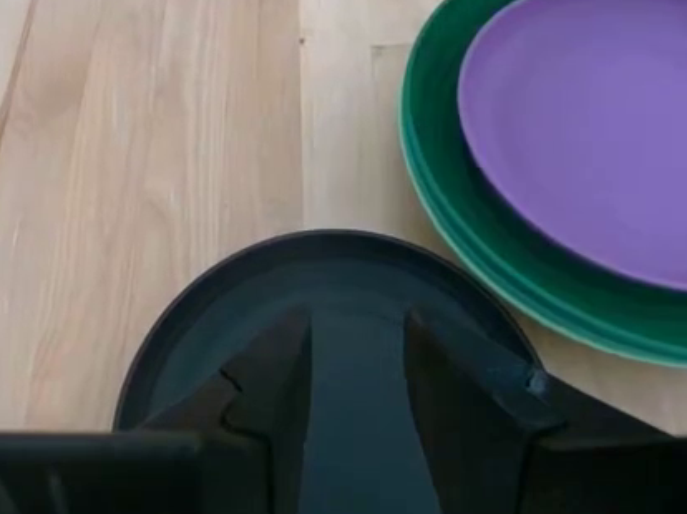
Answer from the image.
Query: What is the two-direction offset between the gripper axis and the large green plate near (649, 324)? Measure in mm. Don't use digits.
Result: One hundred thirty-six millimetres to the right / sixty-two millimetres down
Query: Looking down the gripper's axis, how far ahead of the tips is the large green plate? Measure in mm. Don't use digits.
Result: One hundred two millimetres
